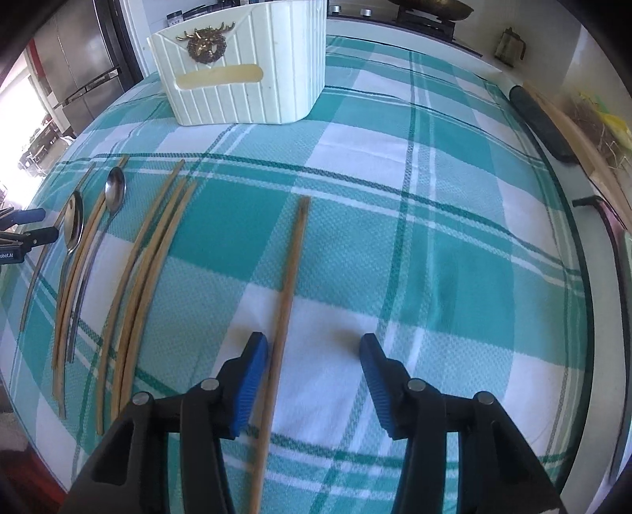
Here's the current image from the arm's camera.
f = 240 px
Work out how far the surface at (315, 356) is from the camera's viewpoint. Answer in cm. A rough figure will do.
about 12 centimetres

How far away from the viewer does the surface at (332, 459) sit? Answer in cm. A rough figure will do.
about 10 centimetres

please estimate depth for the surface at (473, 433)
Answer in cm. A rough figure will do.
about 5 centimetres

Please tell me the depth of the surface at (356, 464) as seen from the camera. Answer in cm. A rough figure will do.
about 10 centimetres

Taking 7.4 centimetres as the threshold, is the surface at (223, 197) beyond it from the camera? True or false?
true

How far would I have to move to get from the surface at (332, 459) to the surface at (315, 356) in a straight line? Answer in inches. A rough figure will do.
about 2 inches

